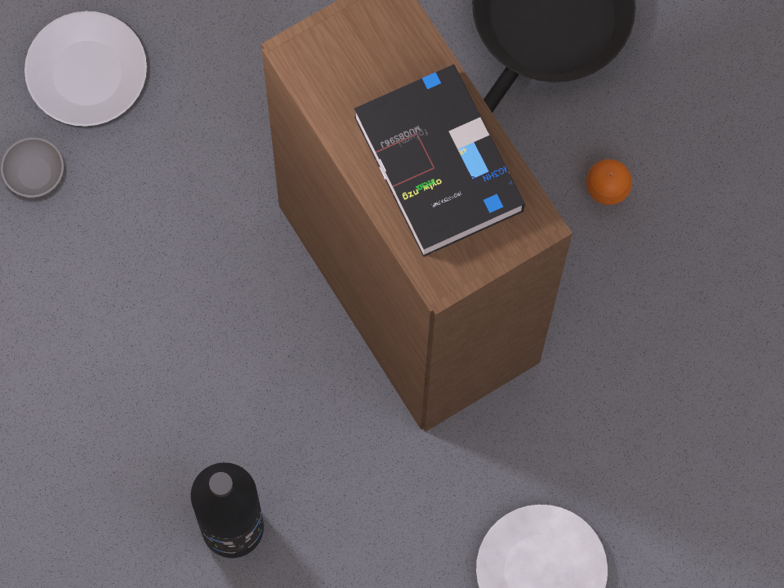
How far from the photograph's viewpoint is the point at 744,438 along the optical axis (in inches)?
150.44

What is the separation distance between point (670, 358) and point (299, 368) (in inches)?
20.88

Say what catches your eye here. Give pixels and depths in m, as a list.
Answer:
- plate (85, 69): 3.957 m
- bowl (32, 167): 3.916 m

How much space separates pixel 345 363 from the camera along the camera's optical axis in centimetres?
384.6

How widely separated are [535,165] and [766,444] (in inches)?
20.70

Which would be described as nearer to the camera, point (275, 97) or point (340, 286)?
point (275, 97)

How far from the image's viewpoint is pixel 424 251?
3.206 meters

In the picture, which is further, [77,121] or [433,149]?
[77,121]

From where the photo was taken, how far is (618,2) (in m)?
3.979

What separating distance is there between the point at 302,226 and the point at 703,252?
58.5cm

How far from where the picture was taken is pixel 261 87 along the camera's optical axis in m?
3.955

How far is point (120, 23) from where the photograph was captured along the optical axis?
3.955 meters

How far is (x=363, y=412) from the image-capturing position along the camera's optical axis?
3.827 meters

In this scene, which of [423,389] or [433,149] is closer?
[433,149]

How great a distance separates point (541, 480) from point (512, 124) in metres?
0.532

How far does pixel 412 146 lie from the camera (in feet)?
10.565

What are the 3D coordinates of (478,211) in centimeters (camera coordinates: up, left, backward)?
(9.8, -10.3, -319.9)

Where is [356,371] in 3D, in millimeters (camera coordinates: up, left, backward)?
(-111, 51, -3842)
